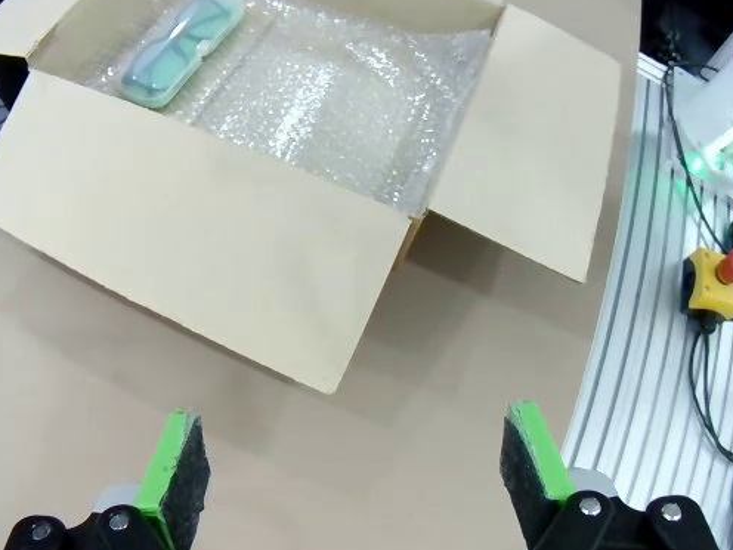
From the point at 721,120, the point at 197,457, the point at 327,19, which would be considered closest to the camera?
the point at 197,457

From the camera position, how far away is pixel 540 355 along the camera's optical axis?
436 mm

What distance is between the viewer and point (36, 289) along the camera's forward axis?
0.397m

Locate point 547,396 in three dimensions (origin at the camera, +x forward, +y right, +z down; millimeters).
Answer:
(424, 152, 102)

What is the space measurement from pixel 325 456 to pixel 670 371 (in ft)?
1.558

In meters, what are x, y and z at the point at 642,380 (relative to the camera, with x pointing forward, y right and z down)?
(0.597, 0.343, 0.131)

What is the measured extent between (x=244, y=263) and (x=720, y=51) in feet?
6.908

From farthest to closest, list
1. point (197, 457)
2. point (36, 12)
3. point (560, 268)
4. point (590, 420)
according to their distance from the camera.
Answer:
1. point (590, 420)
2. point (36, 12)
3. point (560, 268)
4. point (197, 457)

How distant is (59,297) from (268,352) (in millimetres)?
205

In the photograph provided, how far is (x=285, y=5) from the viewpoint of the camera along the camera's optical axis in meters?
0.522

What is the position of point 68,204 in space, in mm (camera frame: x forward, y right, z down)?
(346, -217, -51)

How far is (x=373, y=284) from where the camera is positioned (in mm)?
345

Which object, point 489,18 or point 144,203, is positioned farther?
point 489,18

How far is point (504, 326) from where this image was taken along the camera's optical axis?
44.1 cm

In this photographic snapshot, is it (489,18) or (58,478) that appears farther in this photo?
(489,18)

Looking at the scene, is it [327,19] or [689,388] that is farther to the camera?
[689,388]

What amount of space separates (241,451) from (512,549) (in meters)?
0.225

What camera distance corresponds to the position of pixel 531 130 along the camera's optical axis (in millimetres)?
385

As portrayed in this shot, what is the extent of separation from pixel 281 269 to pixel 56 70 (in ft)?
0.993

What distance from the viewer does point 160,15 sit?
0.500 metres

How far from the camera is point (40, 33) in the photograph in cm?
38.0

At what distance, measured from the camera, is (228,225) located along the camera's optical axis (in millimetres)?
347

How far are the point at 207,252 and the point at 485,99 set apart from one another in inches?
9.23
